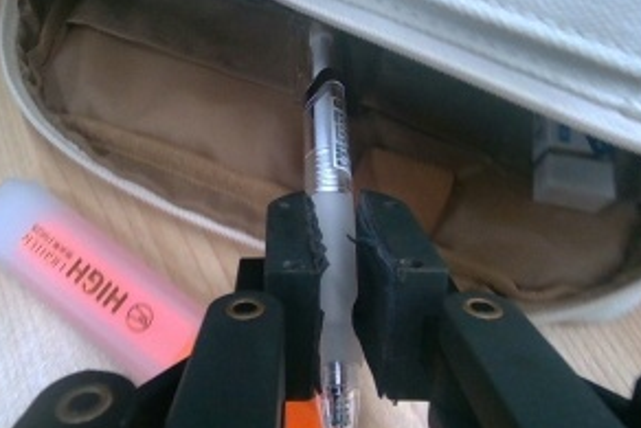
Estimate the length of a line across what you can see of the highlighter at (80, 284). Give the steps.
Real size ≈ 2.2 cm
Edge pixels: (59, 309), (115, 244)
Size in the image = √((115 − 59)² + (309 − 244)²) = 86 px
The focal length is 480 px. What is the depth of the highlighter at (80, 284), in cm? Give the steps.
Depth = focal length × real size / size in the image = 480 × 2.2 / 86 = 12.3 cm
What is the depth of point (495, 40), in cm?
8.0
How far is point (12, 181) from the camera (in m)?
0.145
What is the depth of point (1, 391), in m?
0.133
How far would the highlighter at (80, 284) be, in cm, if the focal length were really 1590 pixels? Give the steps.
Depth = focal length × real size / size in the image = 1590 × 2.2 / 86 = 40.7 cm
